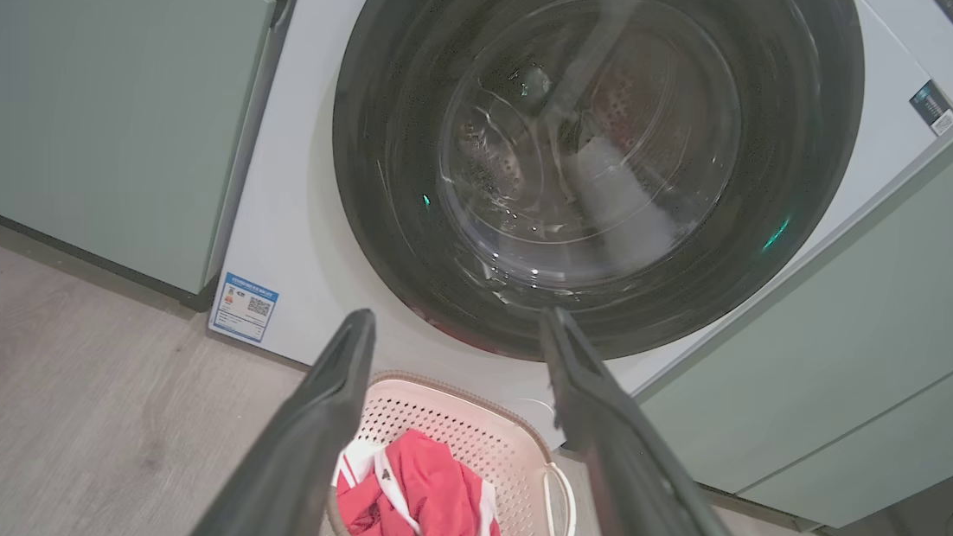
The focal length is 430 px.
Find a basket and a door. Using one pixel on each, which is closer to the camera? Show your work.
Basket: at (514, 428), depth ≈ 62.3 cm
Door: at (403, 229), depth ≈ 46.6 cm
Compare the depths: 46.6 < 62.3
Answer: door
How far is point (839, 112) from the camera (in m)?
0.370
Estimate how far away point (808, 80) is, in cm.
36.5
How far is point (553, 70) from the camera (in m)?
0.418
